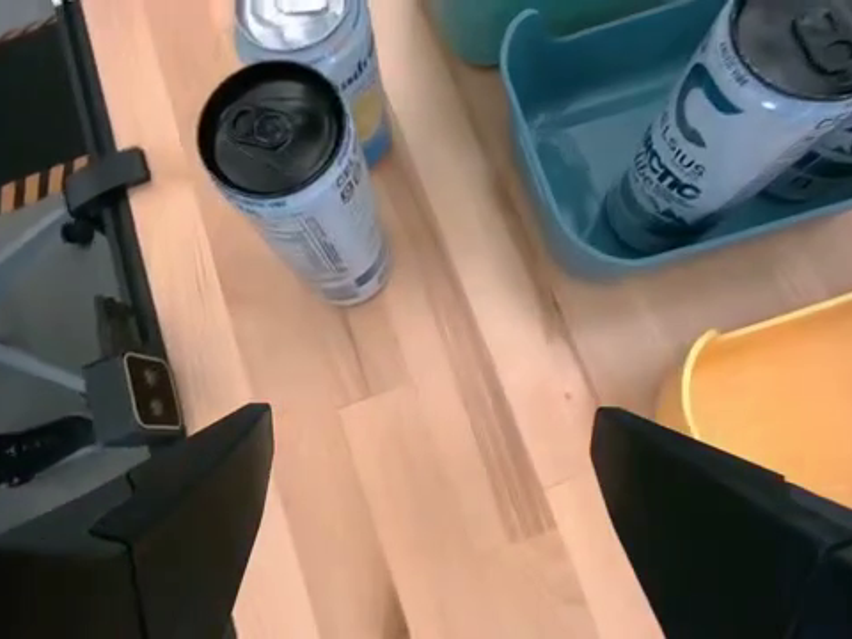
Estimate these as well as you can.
gripper advance to level with the yellow tray seen at (797,391) ... 17.9 centimeters
left or right the silver soda can seen at (277,141) ... left
jaw tip to the silver-topped can seen at (309,32) distance ... 20.7 centimeters
viewer distance to the silver soda can seen at (277,141) ... 20.4 centimeters
